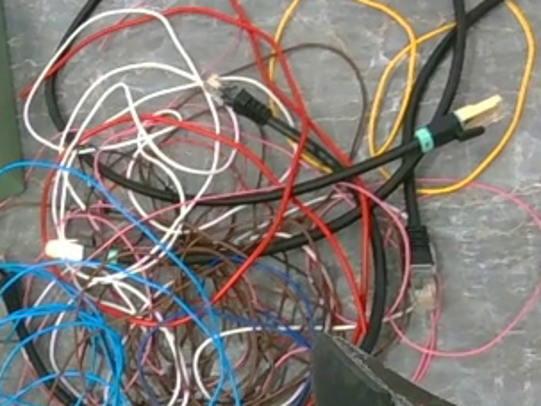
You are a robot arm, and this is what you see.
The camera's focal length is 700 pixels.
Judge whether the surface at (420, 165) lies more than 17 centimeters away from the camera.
yep
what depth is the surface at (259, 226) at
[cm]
About 39.5 centimeters from the camera.
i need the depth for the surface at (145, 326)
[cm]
Depth: 38.0 centimeters.
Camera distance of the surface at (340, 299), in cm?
Roughly 37.3 centimeters.
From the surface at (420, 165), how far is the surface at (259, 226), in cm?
Roughly 9.2 centimeters in a straight line.
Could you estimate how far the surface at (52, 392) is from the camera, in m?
It's about 0.358 meters away.
